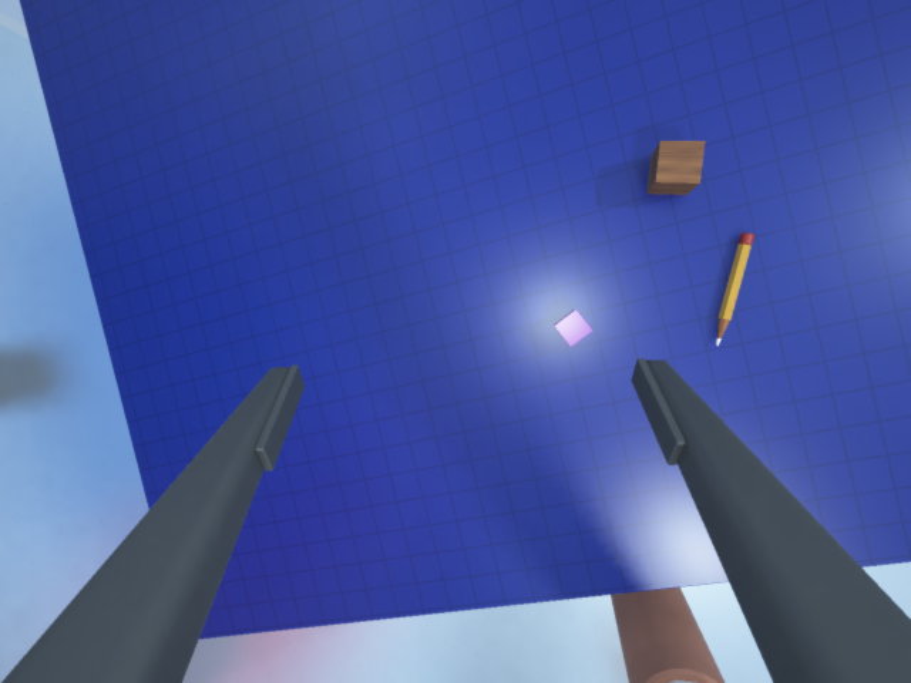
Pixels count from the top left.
1. How far must the fingertips go to be at the block seen at column 675, row 167?
Options: 21.7 cm | 8.9 cm | 13.9 cm | 33.8 cm
33.8 cm
2. How far does the camera sit from the block seen at column 572, row 327?
Options: 20.8 cm | 41.9 cm
41.9 cm
3. lateral offset of the pencil seen at column 733, row 282 from the gripper fingers?
Options: 24.0 cm to the left | 24.0 cm to the right
24.0 cm to the right
4. Determine if the block seen at column 572, row 327 is positioned left of the end effector.
Options: No | Yes
No
